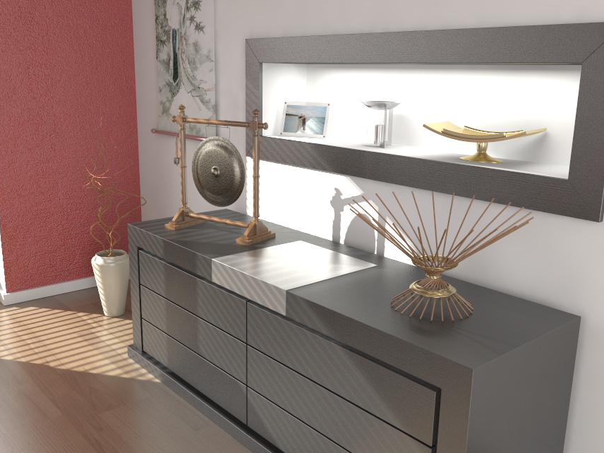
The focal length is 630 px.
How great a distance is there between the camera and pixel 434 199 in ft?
6.85

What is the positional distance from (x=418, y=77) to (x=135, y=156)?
1.92 m

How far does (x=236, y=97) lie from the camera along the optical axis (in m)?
2.86

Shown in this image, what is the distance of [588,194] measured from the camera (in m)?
1.68

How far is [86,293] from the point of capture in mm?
3535

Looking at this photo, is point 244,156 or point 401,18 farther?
point 244,156

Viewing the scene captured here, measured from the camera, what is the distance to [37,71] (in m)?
3.22

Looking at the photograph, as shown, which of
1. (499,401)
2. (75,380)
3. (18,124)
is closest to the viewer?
(499,401)

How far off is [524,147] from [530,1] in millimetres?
514

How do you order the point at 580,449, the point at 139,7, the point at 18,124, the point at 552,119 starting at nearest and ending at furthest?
1. the point at 580,449
2. the point at 552,119
3. the point at 18,124
4. the point at 139,7

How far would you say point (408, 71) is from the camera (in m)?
2.40

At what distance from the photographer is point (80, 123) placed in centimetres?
342

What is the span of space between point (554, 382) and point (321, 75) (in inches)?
65.2

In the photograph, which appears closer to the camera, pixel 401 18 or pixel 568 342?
pixel 568 342

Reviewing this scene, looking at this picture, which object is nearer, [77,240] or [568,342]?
[568,342]

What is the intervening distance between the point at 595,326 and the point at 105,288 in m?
2.28

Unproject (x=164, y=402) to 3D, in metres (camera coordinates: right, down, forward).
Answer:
(-0.53, 0.67, 2.39)

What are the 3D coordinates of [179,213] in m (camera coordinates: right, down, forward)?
(-0.50, -0.05, 2.57)

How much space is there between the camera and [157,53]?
3.30 metres

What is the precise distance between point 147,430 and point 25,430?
425mm

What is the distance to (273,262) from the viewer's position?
6.95ft

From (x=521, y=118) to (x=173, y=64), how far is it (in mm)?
1839

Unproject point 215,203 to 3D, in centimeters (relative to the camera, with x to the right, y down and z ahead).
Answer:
(-34, -9, 248)
